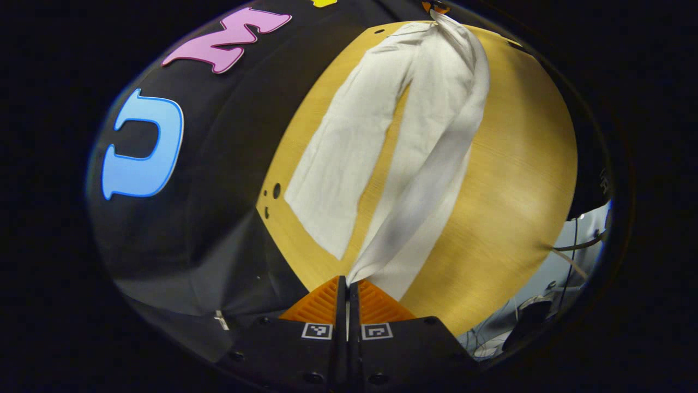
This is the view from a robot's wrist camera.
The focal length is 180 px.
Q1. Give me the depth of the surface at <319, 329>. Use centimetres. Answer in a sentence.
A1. Looking through the camera, the surface at <319, 329> is about 6.1 centimetres away.

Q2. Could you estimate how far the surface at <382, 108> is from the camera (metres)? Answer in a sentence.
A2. The camera is separated from the surface at <382, 108> by 0.292 metres.

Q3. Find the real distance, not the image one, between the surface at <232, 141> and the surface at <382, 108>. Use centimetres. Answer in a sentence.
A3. The direct distance between the surface at <232, 141> and the surface at <382, 108> works out to 43.0 centimetres.

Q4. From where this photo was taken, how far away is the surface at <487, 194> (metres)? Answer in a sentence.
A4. The surface at <487, 194> appears at a camera distance of 0.163 metres.

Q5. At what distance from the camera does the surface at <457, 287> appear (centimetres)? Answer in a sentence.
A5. In camera coordinates, the surface at <457, 287> has a depth of 16.3 centimetres.

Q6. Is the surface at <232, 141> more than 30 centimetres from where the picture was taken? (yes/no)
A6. Yes.

